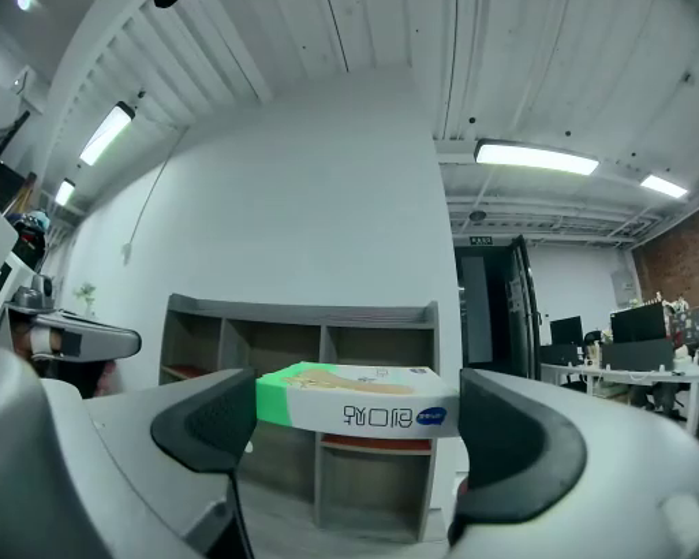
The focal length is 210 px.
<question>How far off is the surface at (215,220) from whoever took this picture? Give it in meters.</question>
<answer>Approx. 0.83 meters</answer>
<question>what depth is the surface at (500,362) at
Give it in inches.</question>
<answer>Approx. 107 inches</answer>
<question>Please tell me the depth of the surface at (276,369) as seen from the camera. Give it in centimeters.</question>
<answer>Approx. 59 centimeters</answer>
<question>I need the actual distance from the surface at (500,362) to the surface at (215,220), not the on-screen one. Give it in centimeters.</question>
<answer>Approx. 392 centimeters</answer>
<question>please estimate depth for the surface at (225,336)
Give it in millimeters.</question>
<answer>Approx. 532 millimeters</answer>
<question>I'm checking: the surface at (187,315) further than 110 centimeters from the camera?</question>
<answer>No</answer>
